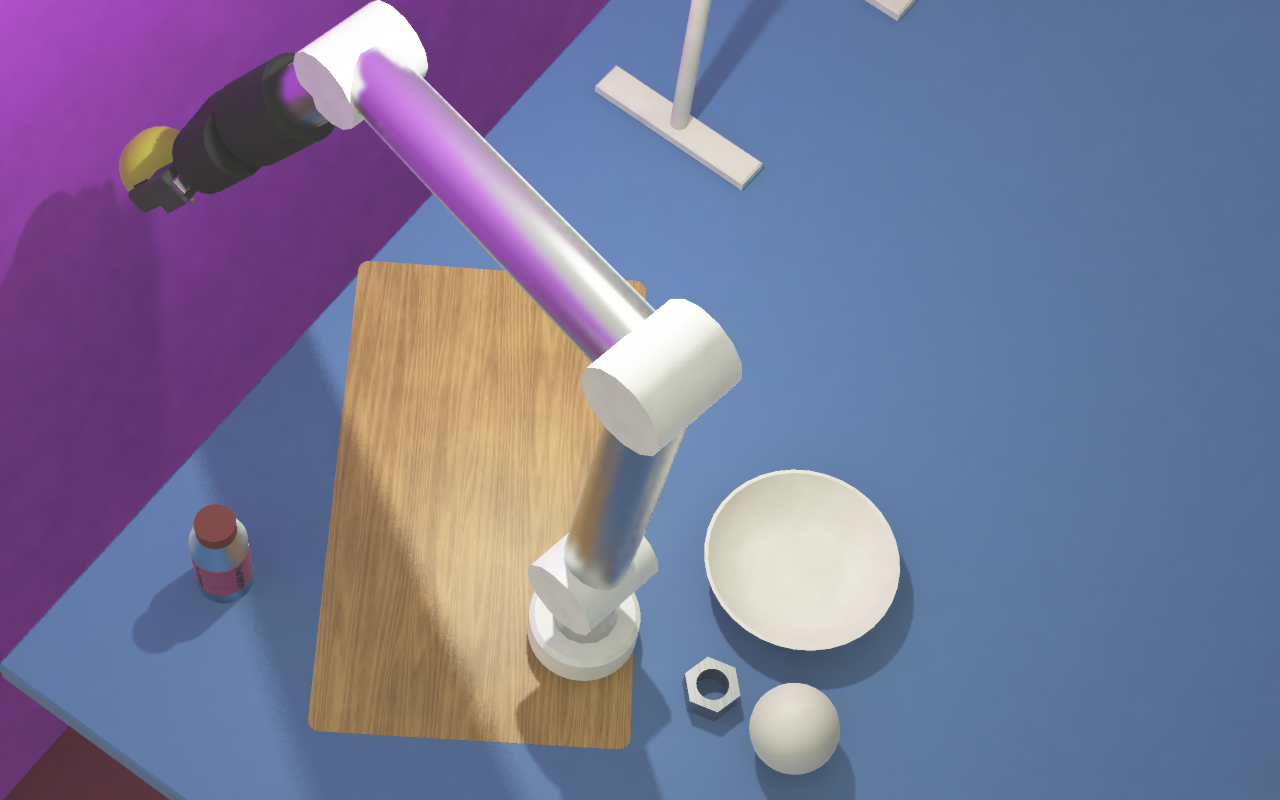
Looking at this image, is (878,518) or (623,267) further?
(623,267)

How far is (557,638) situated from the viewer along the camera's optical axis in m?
1.571

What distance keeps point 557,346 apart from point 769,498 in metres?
0.219

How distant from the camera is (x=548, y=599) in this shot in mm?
1514

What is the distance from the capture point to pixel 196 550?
1.536 meters

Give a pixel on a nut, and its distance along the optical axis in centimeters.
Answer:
[717,674], 159.4 centimeters

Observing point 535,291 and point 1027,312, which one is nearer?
point 535,291

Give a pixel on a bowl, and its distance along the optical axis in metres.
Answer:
(802,560), 1.655 metres

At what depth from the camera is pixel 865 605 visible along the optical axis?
162.8 cm

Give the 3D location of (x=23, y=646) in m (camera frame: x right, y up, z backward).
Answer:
(-0.456, -0.182, -1.566)

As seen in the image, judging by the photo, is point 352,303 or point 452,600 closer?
point 452,600

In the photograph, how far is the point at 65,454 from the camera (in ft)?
6.867

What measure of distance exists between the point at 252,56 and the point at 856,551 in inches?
29.59

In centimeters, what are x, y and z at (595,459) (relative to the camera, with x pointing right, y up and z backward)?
(-2.8, -3.7, -132.7)

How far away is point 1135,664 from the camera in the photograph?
64.69 inches

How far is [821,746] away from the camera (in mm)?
1529

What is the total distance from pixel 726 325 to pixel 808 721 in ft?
1.235

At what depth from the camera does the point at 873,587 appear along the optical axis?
5.364ft

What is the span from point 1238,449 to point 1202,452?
3.1 cm
